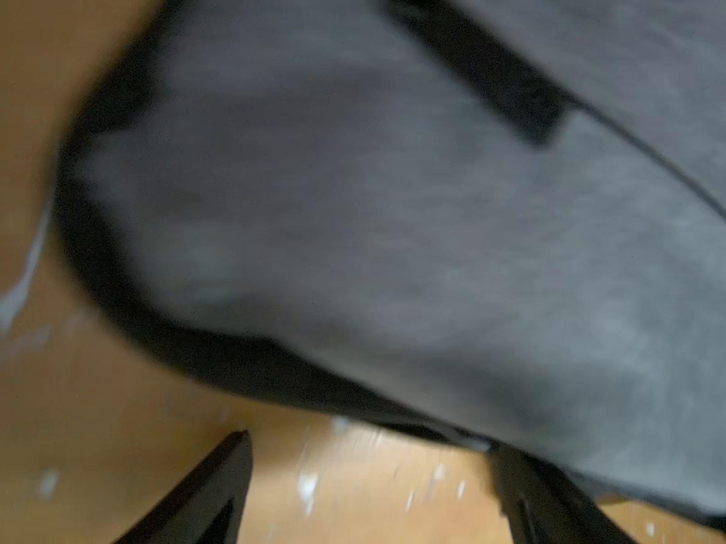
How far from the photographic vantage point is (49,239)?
0.08 meters

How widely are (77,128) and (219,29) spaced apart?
0.04 meters

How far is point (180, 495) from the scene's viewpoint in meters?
0.07

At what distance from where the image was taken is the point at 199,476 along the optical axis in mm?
73

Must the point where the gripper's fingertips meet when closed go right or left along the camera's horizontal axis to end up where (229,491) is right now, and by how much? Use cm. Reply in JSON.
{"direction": "left", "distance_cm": 3.3}

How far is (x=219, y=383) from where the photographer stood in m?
0.09

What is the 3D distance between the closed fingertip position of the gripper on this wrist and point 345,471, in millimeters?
27

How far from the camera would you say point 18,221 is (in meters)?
0.07

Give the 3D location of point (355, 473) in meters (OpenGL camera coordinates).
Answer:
(-0.003, -0.071, -0.114)

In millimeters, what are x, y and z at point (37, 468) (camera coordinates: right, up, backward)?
(-87, -49, -81)

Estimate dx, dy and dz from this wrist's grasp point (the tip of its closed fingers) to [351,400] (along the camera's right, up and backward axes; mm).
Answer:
(-3, 9, -8)

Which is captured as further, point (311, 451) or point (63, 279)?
point (311, 451)

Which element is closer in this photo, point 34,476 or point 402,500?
point 34,476

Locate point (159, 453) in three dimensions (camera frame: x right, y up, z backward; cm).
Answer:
(-6.1, -5.1, -9.1)

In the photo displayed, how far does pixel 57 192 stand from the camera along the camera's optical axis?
0.08m

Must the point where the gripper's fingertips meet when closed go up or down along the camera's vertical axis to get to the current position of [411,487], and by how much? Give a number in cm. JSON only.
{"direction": "down", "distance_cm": 3.2}

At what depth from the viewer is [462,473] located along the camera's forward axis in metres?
0.13

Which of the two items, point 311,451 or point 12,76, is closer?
point 12,76

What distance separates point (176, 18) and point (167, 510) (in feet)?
0.36

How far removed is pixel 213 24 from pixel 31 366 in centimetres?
9.7

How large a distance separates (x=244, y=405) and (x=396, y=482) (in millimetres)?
68

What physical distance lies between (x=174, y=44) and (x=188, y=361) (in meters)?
0.08

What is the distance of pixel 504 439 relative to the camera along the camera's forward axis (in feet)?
0.34

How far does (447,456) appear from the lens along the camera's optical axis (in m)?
0.13

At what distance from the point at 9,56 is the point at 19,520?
0.11 m
